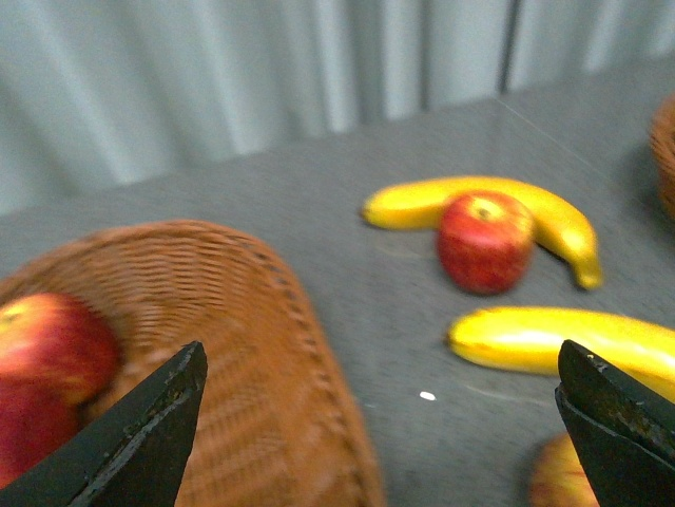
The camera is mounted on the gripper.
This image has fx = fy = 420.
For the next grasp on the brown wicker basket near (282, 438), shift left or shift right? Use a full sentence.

The side of the gripper that the brown wicker basket near (282, 438) is on is the left.

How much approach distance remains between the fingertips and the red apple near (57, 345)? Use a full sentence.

The gripper's remaining advance to be level with the red apple near (57, 345) is 10.7 centimeters.

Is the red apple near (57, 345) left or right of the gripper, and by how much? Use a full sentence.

Measured left/right from the fingertips, the red apple near (57, 345) sits 17.0 centimeters to the left.

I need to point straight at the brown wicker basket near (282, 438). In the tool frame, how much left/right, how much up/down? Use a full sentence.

To line the gripper up with the brown wicker basket near (282, 438) in its own frame, it should move 4.0 centimeters to the left and 13.8 centimeters down.

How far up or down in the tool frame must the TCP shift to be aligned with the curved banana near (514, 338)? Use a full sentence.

In the tool frame, the vertical correction needed to align with the curved banana near (514, 338) is 10.1 centimeters down.

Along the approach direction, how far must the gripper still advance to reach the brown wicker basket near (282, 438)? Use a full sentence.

Along the tool axis, the brown wicker basket near (282, 438) sits beyond the tool tip by 7.9 centimeters.

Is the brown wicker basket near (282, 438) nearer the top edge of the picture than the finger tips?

No.

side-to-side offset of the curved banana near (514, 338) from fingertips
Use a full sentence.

The arm's lateral step to align the jaws with the curved banana near (514, 338) is 10.0 centimeters to the right.

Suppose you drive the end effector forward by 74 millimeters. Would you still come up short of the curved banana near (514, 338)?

yes

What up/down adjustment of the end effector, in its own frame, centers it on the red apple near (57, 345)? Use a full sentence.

For the arm to point straight at the red apple near (57, 345), its up/down shift in gripper coordinates is 9.4 centimeters down.

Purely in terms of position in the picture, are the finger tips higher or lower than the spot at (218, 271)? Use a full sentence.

The finger tips are lower in the picture.

